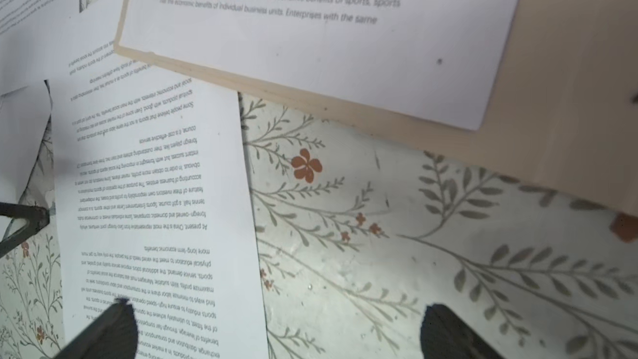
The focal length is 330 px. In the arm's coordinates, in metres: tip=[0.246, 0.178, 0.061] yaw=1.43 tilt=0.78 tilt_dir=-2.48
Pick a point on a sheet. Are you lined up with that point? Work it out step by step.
Sheet: pixel (150, 207)
Going straight down, the gripper lands at: (344, 272)
Gap right in the picture: about -0.129 m
Gap up in the picture: about 0.014 m
Picture right, in the arm's axes = (cos(yaw), sin(yaw)) = (cos(1.43), sin(1.43)) = (0.140, 0.990)
Picture up, in the arm's axes = (-sin(yaw), cos(yaw)) = (-0.990, 0.140)
Move = gap right * picture right + gap up * picture up = -0.129 * (0.140, 0.990) + 0.014 * (-0.990, 0.140) = (-0.032, -0.126) m
New position = tip + move = (0.246, 0.178) + (-0.032, -0.126) = (0.214, 0.052) m
Distance to move = sqrt((-0.032)^2 + (-0.126)^2) = 0.130 m
Lined up (within 0.02 m)? 0.130 >= 0.02, so no
